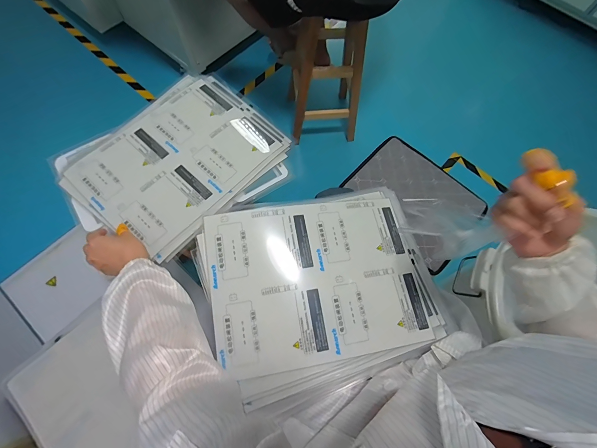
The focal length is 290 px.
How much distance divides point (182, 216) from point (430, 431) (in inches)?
20.69

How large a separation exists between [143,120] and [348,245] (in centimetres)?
54.2

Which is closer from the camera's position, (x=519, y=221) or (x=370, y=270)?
(x=519, y=221)

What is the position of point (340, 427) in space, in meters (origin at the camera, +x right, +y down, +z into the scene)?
(0.060, 0.289, 0.414)

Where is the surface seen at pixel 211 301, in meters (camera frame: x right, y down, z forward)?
(-0.146, 0.130, 0.492)

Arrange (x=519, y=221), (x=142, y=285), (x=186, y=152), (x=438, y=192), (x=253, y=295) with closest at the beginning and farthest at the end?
(x=519, y=221) → (x=142, y=285) → (x=253, y=295) → (x=186, y=152) → (x=438, y=192)

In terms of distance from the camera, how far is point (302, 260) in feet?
1.69

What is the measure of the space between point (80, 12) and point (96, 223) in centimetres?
155.9

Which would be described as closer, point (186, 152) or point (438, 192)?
point (186, 152)

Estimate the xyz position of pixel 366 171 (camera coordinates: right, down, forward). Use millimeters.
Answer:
(193, -148, 814)

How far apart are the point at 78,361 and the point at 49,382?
70 mm

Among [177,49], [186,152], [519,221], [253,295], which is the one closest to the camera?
[519,221]

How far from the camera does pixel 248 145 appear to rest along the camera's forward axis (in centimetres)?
65.6

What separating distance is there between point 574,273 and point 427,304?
23.9 cm

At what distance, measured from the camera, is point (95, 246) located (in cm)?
49.0

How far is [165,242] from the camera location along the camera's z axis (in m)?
0.57

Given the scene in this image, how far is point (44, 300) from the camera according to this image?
1186mm

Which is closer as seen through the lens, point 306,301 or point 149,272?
point 149,272

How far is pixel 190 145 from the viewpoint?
0.65m

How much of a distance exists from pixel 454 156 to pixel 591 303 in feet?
4.17

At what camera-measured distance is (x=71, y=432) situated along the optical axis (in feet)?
2.54

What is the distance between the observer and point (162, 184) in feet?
2.01

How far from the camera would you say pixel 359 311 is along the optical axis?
50.2 centimetres
